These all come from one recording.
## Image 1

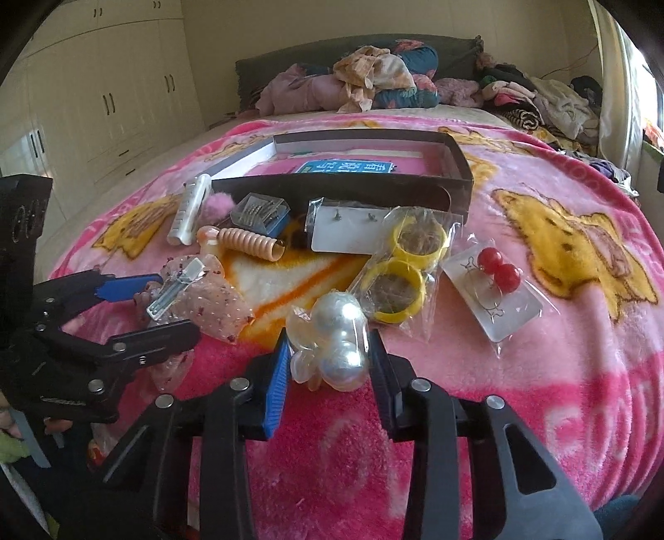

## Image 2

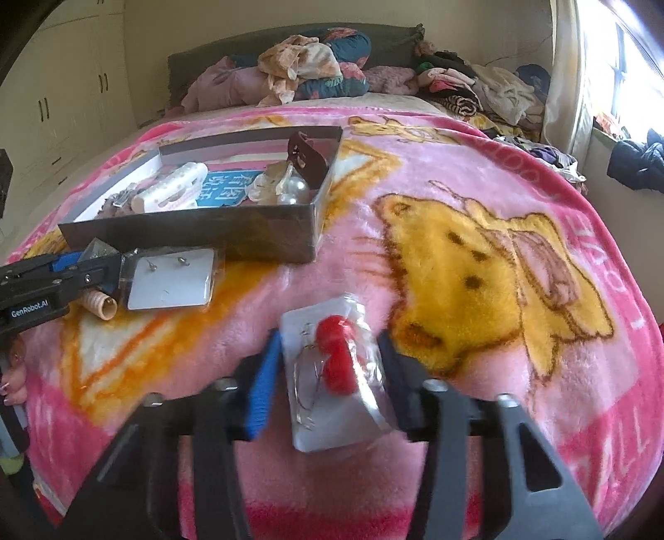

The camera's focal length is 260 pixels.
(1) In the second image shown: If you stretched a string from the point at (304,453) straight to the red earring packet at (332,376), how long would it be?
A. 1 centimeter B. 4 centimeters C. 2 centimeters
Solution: B
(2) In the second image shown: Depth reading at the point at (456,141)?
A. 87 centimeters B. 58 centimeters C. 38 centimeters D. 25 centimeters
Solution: C
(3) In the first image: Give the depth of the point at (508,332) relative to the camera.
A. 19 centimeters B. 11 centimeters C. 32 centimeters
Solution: B
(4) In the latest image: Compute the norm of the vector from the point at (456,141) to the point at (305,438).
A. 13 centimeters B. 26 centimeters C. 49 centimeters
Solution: C
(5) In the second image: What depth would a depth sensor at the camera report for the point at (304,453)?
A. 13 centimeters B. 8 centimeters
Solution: B
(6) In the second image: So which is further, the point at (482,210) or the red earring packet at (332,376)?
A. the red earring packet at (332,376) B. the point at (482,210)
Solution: B
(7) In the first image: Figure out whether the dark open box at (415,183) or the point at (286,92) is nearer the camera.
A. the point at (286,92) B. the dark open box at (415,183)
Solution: B
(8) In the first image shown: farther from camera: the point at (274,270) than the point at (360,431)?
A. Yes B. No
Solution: A
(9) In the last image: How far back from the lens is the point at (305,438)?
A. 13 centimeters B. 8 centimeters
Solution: B
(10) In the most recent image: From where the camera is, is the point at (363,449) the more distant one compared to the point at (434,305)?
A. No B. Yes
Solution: A
